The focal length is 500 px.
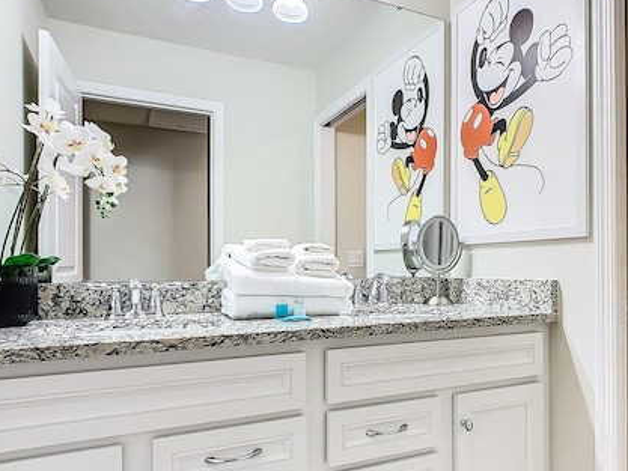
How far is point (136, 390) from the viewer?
101 cm

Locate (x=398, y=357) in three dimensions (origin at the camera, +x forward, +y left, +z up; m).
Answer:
(1.24, -0.22, -0.31)

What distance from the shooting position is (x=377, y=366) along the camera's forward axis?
1.21m

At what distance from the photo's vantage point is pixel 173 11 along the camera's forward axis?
1719 mm

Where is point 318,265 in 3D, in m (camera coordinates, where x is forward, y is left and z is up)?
(1.54, -0.02, -0.10)

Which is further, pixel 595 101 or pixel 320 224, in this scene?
pixel 320 224

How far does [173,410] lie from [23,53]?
112cm

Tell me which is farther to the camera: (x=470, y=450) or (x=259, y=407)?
(x=470, y=450)

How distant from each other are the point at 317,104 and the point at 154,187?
2.15 ft

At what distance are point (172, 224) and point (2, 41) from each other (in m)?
0.63

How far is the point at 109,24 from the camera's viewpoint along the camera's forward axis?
5.38 ft

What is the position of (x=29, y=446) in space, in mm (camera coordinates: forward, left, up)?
(946, 509, -385)

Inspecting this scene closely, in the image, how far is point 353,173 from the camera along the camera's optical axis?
1.98 m

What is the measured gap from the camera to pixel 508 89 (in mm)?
1681

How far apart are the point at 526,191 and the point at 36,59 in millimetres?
1503

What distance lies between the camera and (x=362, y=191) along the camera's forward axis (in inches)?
78.2

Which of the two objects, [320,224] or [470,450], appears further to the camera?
[320,224]

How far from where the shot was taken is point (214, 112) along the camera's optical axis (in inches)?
69.0

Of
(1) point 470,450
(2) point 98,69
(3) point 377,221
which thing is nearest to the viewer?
(1) point 470,450

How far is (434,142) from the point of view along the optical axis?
6.58 ft

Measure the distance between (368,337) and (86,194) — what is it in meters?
0.95

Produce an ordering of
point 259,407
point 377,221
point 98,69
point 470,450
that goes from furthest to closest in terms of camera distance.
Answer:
point 377,221
point 98,69
point 470,450
point 259,407

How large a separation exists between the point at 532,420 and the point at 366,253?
86 cm
